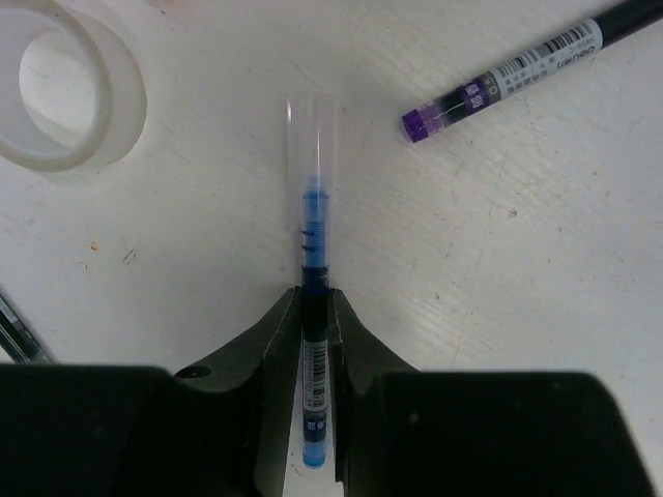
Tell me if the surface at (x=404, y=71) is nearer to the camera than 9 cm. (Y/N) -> N
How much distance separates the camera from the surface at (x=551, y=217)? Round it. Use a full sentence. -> The surface at (x=551, y=217) sits 14 cm from the camera.
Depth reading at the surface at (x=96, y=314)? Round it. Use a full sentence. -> The picture puts the surface at (x=96, y=314) at a depth of 16 cm.
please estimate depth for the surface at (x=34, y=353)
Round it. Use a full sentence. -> The camera depth at the surface at (x=34, y=353) is 16 cm.
